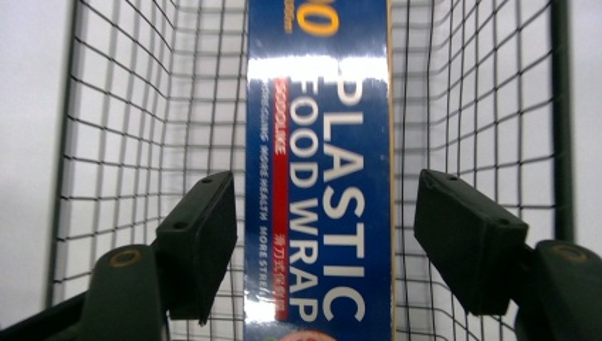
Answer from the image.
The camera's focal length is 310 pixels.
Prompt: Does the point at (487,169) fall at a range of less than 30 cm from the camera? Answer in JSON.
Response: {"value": true}

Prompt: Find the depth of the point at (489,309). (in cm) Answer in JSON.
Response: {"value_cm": 6.9}

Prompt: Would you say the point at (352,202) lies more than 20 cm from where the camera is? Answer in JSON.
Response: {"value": false}

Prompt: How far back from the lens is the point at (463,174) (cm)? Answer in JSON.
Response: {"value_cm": 15.5}

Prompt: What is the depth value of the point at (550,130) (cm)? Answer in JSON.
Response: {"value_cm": 15.3}

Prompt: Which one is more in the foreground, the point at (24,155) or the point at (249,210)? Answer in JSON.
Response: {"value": "point at (249,210)"}

